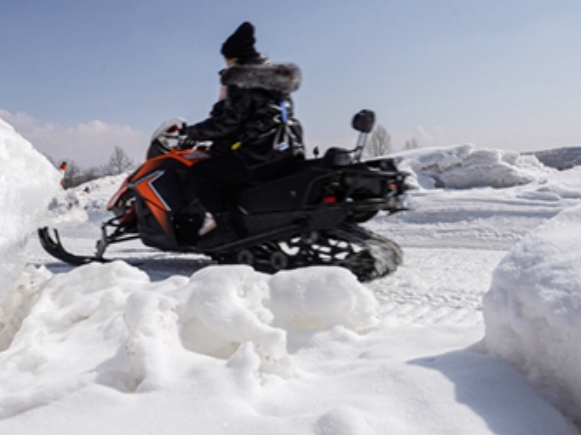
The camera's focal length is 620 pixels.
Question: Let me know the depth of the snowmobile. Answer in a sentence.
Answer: It's roughly 488 centimeters from the lens.

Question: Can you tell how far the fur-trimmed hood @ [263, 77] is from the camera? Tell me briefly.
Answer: About 489 centimeters from the camera.

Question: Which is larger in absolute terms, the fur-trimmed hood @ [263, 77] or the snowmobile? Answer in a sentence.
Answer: It'd be the snowmobile.

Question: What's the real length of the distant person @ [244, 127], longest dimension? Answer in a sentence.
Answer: I make the distant person @ [244, 127] about 170 centimeters.

